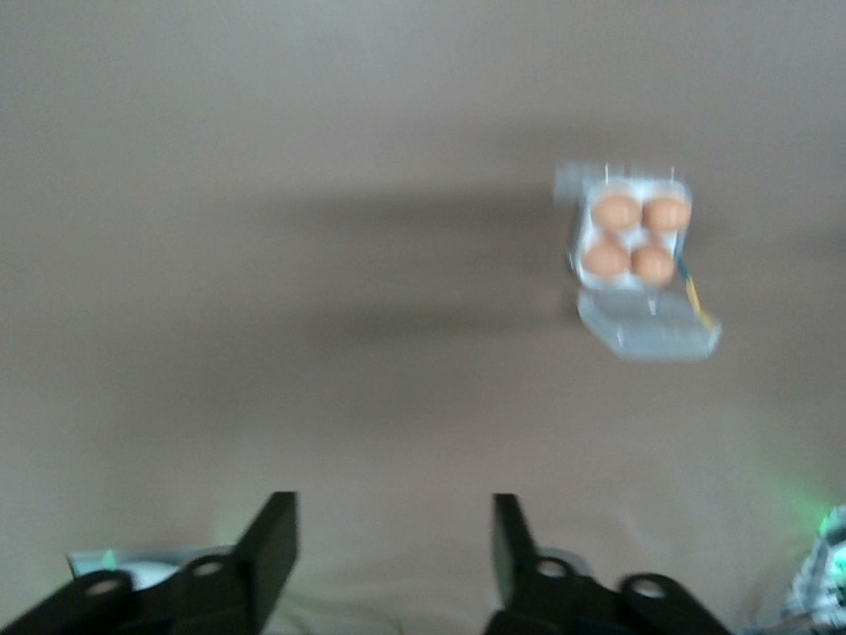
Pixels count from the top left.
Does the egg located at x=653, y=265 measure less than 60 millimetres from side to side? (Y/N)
Y
